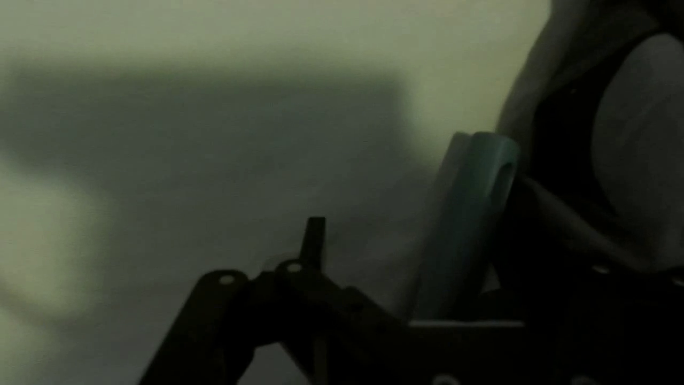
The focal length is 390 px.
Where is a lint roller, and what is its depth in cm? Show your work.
Position in the image: (464, 230)
Endpoints: (436, 221), (493, 237)
Span in pixels = √((493 - 436)² + (237 - 221)²) = 59 px
Physical span ≈ 2.5 cm
Depth = focal length × physical span / span in pixels = 390 × 2.5 / 59 = 16.5 cm
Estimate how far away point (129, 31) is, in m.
0.144
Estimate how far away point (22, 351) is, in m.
0.161
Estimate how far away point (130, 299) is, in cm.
16.3
